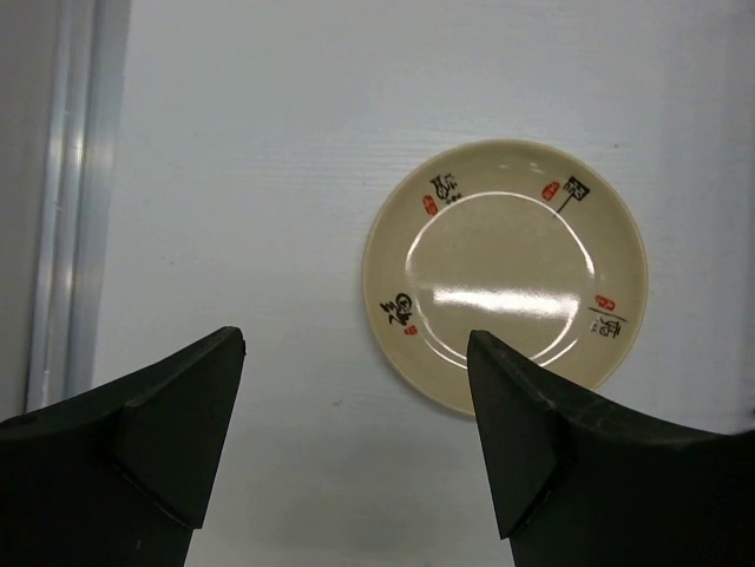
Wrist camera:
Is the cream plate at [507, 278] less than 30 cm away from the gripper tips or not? yes
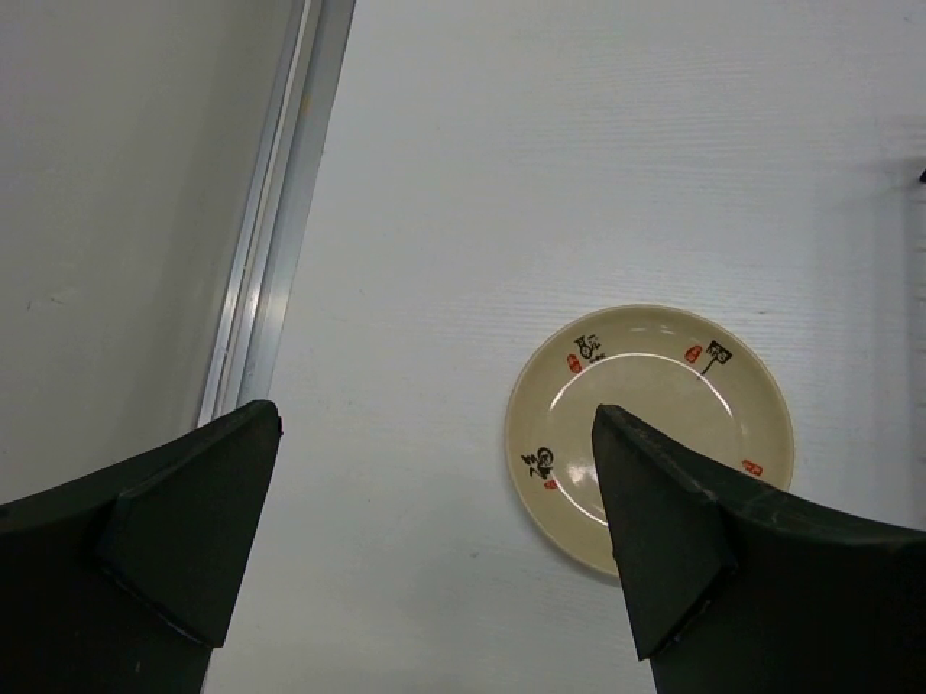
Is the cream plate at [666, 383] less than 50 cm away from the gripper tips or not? yes
